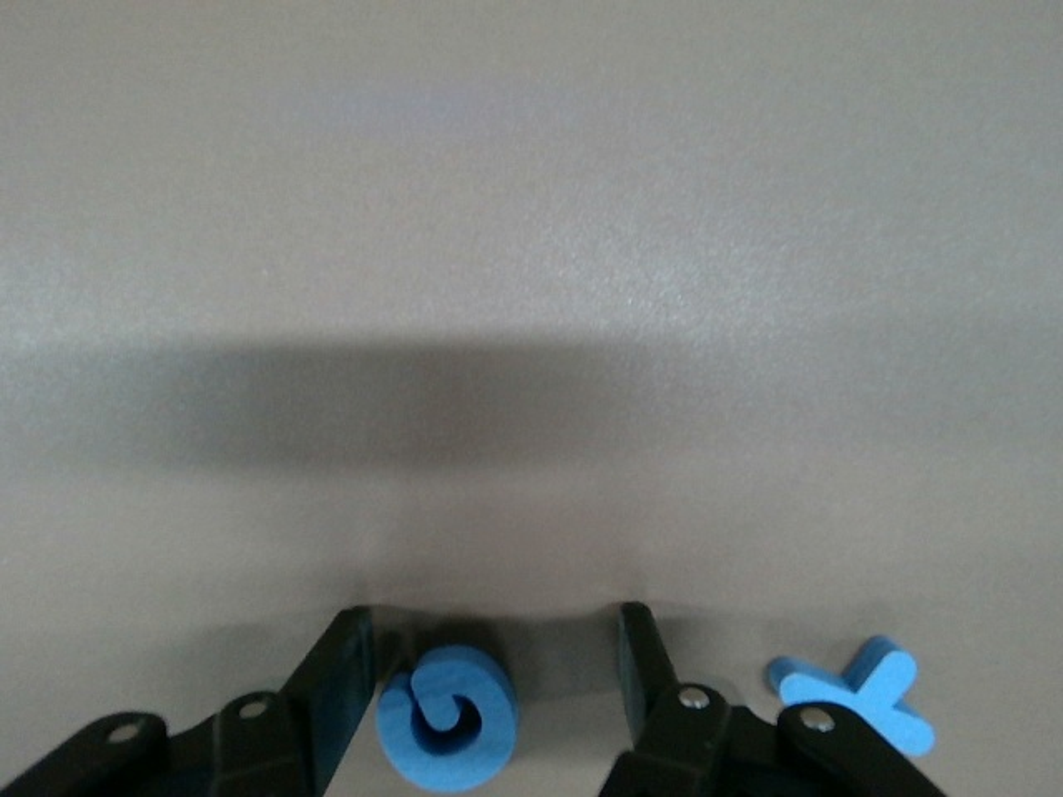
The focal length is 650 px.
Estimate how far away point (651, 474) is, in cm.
14.7
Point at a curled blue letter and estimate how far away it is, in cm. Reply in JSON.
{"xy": [450, 719], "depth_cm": 14.5}
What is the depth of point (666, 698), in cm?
11.4
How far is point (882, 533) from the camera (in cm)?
14.8
